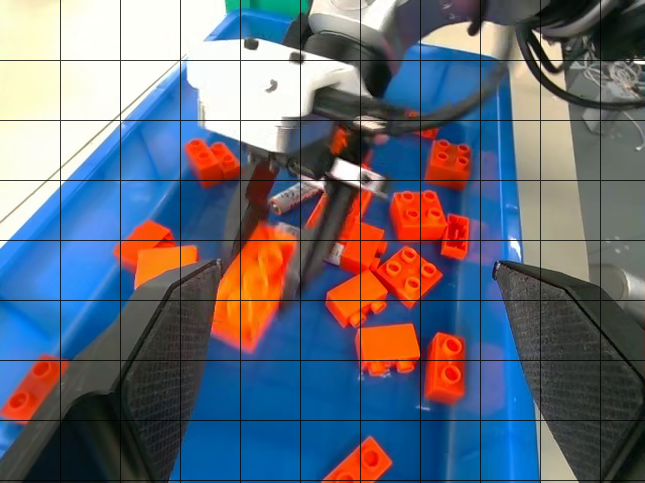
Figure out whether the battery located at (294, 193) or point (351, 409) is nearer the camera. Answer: point (351, 409)
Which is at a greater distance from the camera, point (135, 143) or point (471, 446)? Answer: point (135, 143)
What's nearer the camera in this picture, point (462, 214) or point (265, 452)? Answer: point (265, 452)
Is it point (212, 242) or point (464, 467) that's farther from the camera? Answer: point (212, 242)
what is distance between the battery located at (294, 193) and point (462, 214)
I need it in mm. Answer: 118 millimeters
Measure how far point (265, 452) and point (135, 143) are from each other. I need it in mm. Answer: 185 millimeters
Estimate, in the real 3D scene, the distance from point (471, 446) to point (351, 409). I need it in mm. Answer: 57 millimeters
